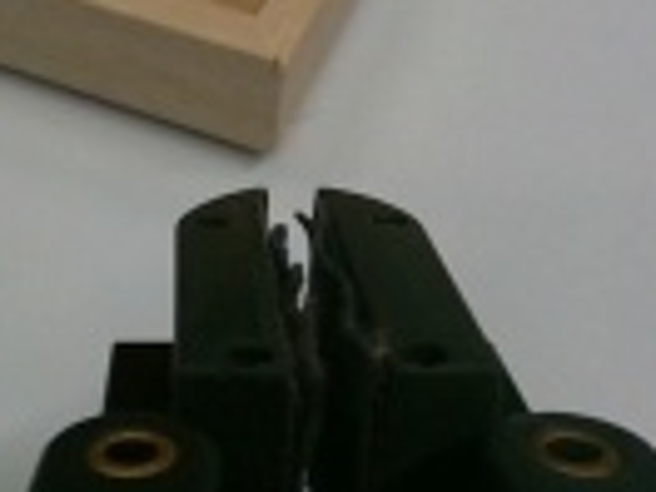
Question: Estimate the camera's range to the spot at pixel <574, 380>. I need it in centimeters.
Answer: 19.1

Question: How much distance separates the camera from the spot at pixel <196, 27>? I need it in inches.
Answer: 7.5

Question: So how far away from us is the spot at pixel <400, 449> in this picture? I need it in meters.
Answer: 0.079

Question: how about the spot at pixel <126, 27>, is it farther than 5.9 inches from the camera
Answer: Yes

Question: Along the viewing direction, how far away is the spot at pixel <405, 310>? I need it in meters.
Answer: 0.086

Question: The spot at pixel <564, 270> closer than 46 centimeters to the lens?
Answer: Yes

